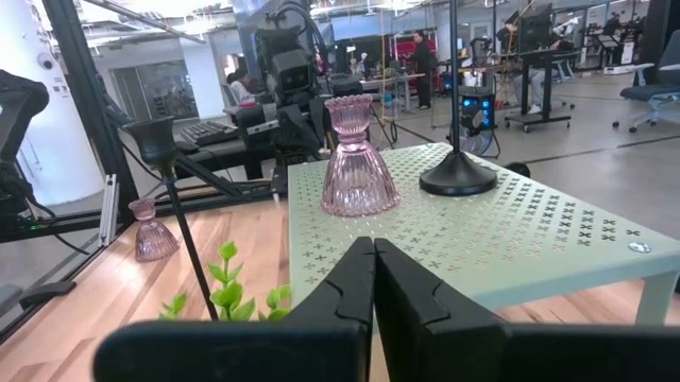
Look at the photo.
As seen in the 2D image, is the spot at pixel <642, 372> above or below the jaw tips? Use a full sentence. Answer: In the 2D image, the spot at pixel <642, 372> is below the jaw tips.
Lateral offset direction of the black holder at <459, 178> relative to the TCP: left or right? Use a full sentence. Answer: Measured against the claw, the black holder at <459, 178> lies right.
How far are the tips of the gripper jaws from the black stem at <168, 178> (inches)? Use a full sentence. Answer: Right now, the black stem at <168, 178> is 7.5 inches from the gripper tips.
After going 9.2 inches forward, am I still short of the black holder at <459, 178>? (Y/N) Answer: N
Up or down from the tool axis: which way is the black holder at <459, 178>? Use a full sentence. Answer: To aim directly at the black holder at <459, 178>, the end effector must shift, in its own frame, down.
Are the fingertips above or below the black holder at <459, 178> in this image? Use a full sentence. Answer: In the image, the fingertips are below the black holder at <459, 178>.
